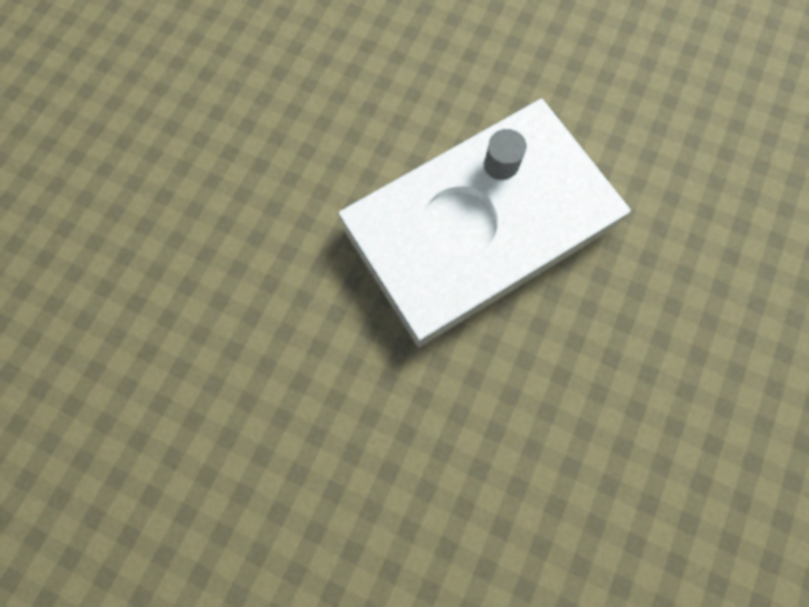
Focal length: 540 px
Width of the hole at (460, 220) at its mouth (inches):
1.4 inches
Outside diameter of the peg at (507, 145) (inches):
0.7 inches
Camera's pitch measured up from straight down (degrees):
15°
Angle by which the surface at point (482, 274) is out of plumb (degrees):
90°
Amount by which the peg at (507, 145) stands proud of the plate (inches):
0.6 inches
